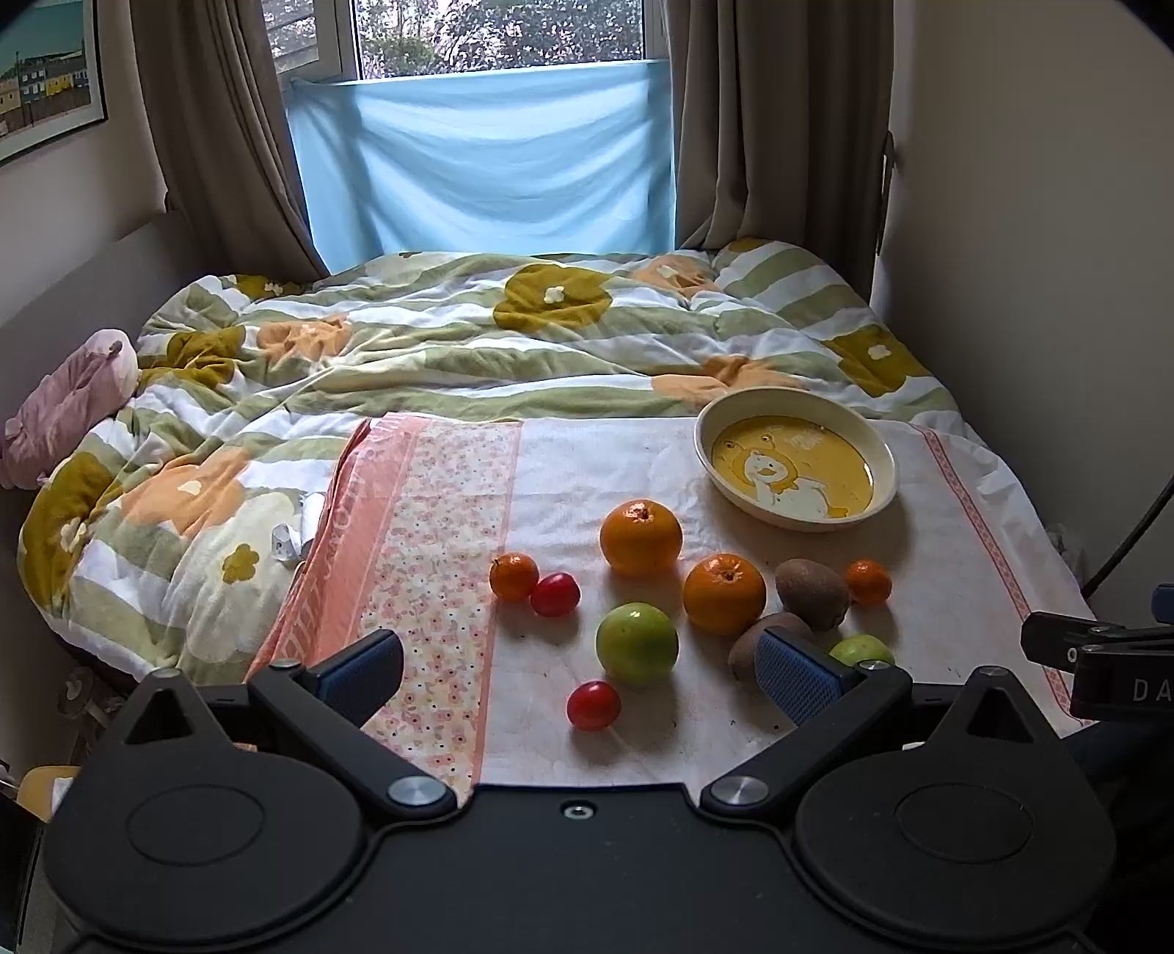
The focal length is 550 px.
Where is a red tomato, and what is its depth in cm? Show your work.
Location: (593, 707)
Opposite edges: (566, 705), (620, 705)
Size in the image = 620 - 566 = 54 px
True size ~ 3.3 cm
Distance from the camera = focal length * true size / size in the image = 550 * 3.3 / 54 = 33.6 cm
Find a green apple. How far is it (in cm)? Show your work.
Location: (633, 637)
Opposite edges: (597, 656), (675, 630)
Size in the image = sqrt((675 - 597)**2 + (656 - 630)**2) = 82 px
True size ~ 5.2 cm
Distance from the camera = focal length * true size / size in the image = 550 * 5.2 / 82 = 34.9 cm
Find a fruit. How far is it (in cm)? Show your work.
Location: (642, 531)
Opposite edges: (599, 537), (682, 537)
Size in the image = 682 - 599 = 83 px
True size ~ 6.0 cm
Distance from the camera = focal length * true size / size in the image = 550 * 6.0 / 83 = 39.8 cm
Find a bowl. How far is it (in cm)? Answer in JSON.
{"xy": [756, 402], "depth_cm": 53.8}
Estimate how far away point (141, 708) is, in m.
0.07
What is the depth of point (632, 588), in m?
0.41
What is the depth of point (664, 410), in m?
0.85
